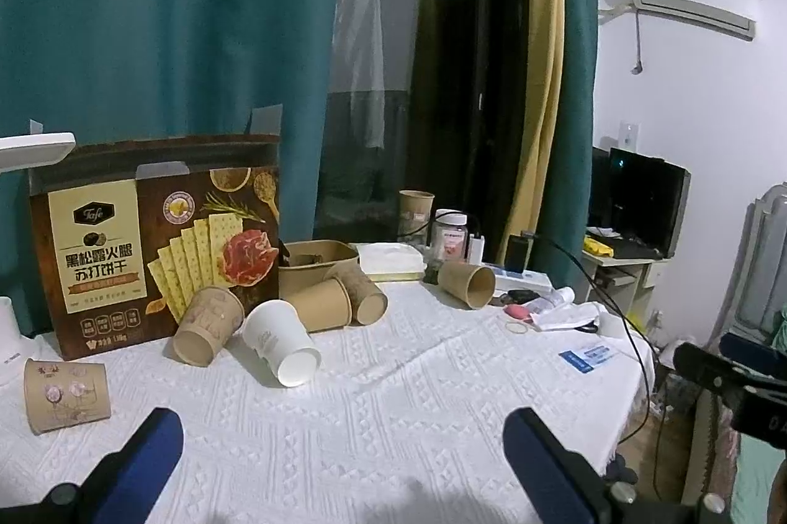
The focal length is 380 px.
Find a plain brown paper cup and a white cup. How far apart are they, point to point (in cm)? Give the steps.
Plain brown paper cup: pixel (323, 306), depth ≈ 49.8 cm
White cup: pixel (275, 332), depth ≈ 40.5 cm
Difference across the image ≈ 5.4 cm
Depth difference = 49.8 - 40.5 = 9.3 cm
Straight-line distance = √(difference across the image² + depth difference²) = √(5.4² + 9.3²) = 10.8 cm
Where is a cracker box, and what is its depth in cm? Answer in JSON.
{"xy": [136, 225], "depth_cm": 40.2}
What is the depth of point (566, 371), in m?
0.45
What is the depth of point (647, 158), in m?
1.31
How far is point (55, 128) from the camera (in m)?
0.37
